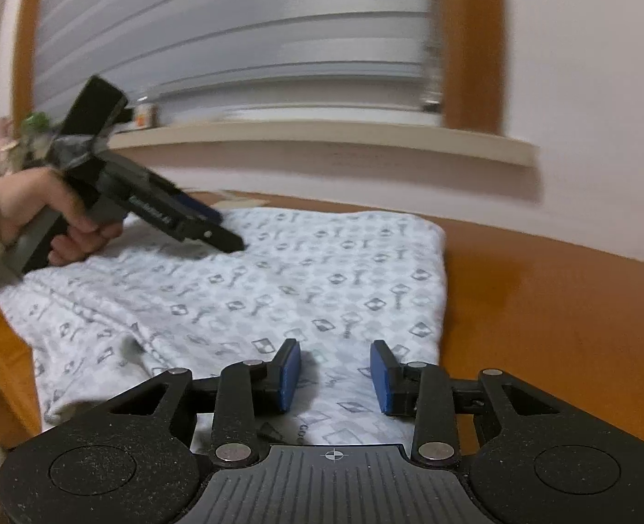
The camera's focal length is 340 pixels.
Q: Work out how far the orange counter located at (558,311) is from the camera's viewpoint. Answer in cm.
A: 21.5 centimeters
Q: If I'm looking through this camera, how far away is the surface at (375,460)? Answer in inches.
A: 2.2 inches
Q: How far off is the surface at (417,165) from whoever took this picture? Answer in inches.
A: 16.1 inches
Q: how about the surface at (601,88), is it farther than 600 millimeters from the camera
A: nope
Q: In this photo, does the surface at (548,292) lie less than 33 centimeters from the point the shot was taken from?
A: yep
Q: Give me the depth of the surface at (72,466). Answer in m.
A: 0.043 meters
